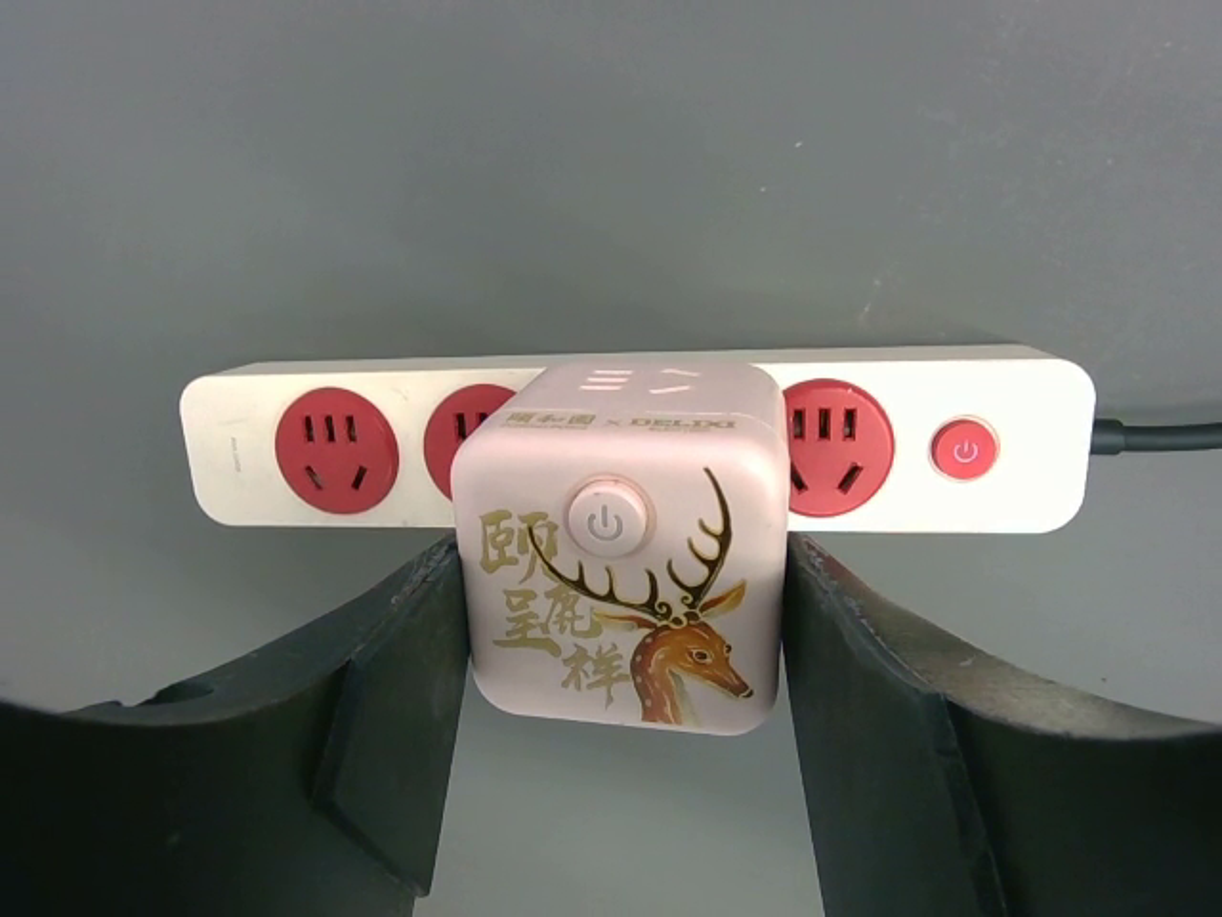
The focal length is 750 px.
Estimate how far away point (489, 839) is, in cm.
26.9
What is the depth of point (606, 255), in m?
0.213
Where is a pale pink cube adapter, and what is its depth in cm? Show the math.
Pixel: (621, 554)
Endpoints: (459, 544), (784, 549)
Span in the image = √((784 − 459)² + (549 − 544)²) = 325 px
Real span ≈ 5.4 cm
Distance from the camera = focal length × real span ÷ span in the image = 750 × 5.4 ÷ 325 = 12.5 cm
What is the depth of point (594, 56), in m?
0.201
